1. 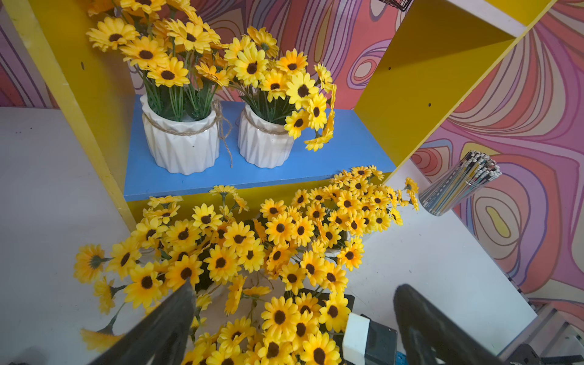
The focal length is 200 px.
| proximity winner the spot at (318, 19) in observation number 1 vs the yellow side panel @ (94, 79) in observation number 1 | yellow side panel @ (94, 79) in observation number 1 |
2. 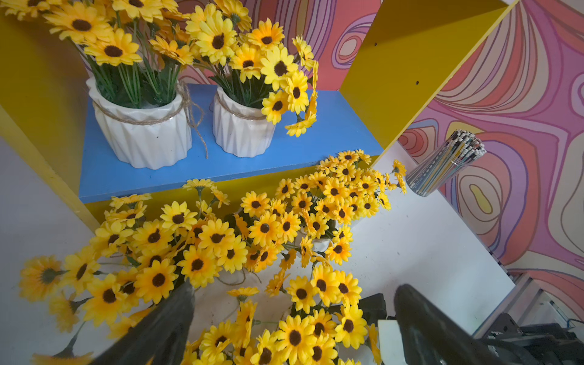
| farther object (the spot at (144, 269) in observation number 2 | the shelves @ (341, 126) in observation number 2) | shelves @ (341, 126) in observation number 2 |
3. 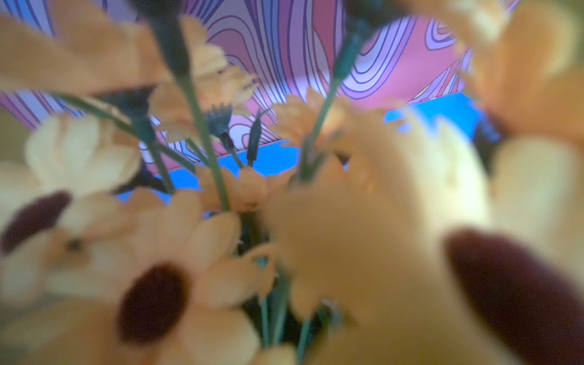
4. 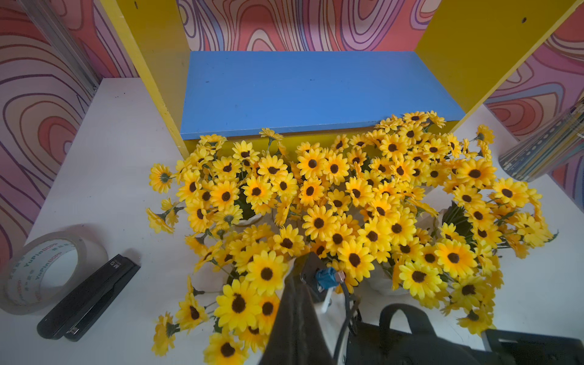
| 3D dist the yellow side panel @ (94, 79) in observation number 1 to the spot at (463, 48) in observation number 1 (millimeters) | 493 |
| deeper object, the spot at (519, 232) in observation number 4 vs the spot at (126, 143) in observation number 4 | spot at (126, 143) in observation number 4 |
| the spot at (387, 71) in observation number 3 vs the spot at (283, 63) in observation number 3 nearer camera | spot at (283, 63) in observation number 3 |
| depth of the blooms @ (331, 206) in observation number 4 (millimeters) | 246 |
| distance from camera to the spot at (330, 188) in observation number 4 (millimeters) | 262 |
